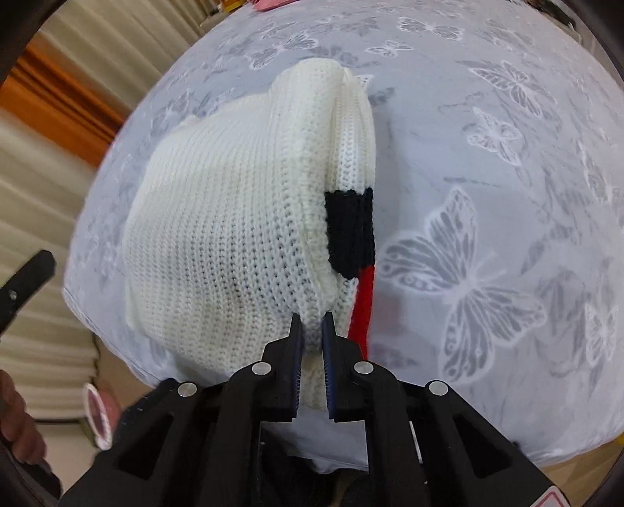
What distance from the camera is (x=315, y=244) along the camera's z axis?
113 mm

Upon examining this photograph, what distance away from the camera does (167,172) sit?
0.17m

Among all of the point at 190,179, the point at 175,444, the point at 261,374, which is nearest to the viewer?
the point at 175,444

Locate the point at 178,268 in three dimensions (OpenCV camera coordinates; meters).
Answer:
(-0.088, 0.004, 0.139)

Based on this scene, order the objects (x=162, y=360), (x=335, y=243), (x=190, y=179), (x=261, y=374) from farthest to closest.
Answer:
(x=162, y=360), (x=190, y=179), (x=335, y=243), (x=261, y=374)

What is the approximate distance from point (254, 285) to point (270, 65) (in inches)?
14.89

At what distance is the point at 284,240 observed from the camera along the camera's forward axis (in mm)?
113

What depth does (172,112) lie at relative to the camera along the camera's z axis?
35.1cm

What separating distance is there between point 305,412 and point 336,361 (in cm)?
10.0

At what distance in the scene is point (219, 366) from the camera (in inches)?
5.16

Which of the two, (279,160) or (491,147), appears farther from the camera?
(491,147)

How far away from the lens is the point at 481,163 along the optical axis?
0.16m

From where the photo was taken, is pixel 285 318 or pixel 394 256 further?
pixel 394 256

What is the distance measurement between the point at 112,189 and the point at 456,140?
0.56m

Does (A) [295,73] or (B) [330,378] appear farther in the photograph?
(A) [295,73]

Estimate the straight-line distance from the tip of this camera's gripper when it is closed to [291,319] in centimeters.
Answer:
1.7

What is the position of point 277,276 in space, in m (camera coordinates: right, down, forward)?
(-0.018, 0.007, 0.118)

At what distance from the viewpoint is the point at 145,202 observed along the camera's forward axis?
0.546 feet

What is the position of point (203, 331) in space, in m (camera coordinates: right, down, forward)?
(-0.068, 0.043, 0.134)

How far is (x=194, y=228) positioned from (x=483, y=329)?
200 mm

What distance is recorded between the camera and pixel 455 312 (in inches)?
5.45

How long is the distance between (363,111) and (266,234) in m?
0.11

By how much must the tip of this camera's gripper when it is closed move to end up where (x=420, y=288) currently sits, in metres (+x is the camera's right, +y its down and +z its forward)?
(0.070, -0.019, 0.021)

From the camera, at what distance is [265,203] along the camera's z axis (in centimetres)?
11.9

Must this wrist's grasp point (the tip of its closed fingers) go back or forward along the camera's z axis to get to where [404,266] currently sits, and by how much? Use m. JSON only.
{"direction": "forward", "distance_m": 0.028}

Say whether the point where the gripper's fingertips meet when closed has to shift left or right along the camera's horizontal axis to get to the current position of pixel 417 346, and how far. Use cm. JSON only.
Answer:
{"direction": "right", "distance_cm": 6.6}

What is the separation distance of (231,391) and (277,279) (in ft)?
0.20
